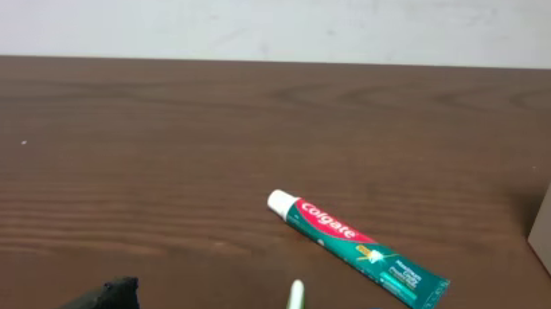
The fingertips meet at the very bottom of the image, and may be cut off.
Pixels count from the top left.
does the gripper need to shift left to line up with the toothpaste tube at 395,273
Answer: Nope.
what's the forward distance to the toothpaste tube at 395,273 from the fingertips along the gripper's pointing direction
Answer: Approximately 15.1 centimeters.
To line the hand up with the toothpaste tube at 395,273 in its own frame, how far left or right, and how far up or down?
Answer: 3.7 centimeters to the right, 13.3 centimeters down.
